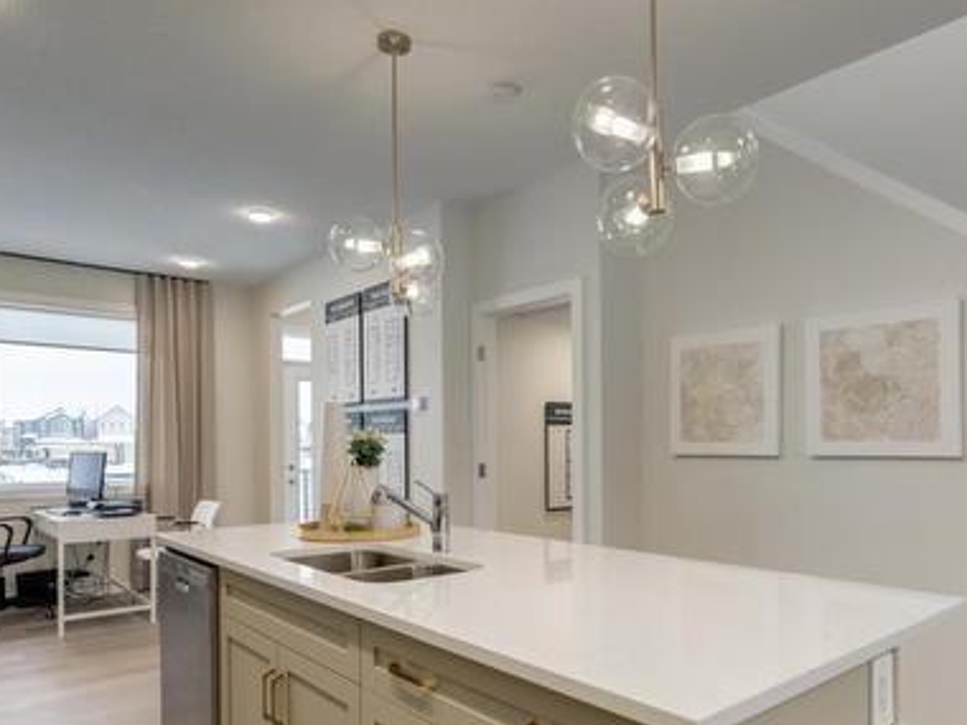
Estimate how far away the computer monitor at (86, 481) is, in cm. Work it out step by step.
Edge pixels: (84, 451), (84, 505)
True size ≈ 39.9 cm
Apparent size = 505 - 451 = 54 px
Focal length ≈ 720 px
Depth = focal length · true size / apparent size = 720 · 39.9 / 54 = 532.0 cm
